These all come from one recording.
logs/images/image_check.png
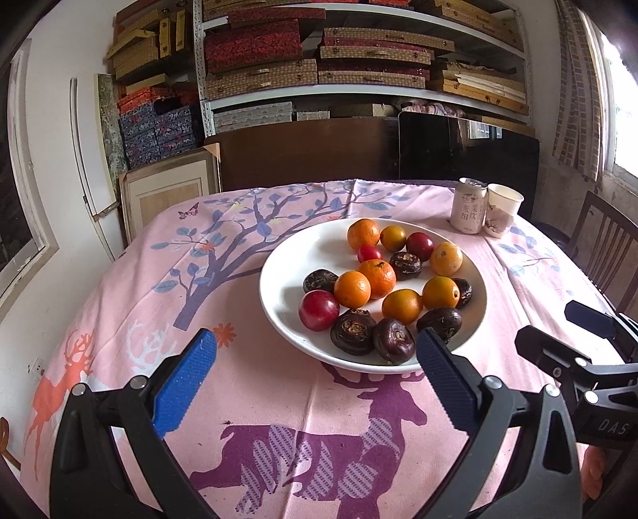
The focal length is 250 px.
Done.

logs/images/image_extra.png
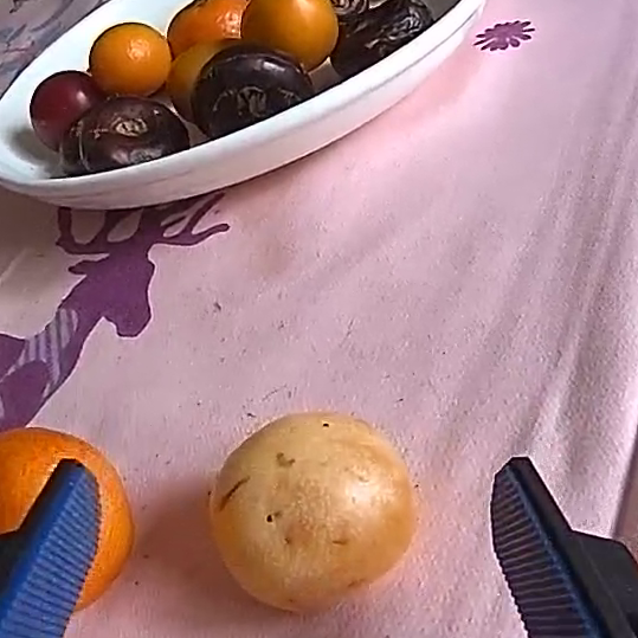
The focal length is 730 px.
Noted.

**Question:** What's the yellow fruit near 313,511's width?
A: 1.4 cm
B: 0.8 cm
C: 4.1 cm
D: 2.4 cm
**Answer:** C: 4.1 cm

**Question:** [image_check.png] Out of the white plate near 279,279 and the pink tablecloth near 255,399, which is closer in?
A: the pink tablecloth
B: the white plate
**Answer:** A: the pink tablecloth

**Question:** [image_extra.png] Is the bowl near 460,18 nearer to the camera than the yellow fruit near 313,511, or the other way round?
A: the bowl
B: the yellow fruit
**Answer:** B: the yellow fruit

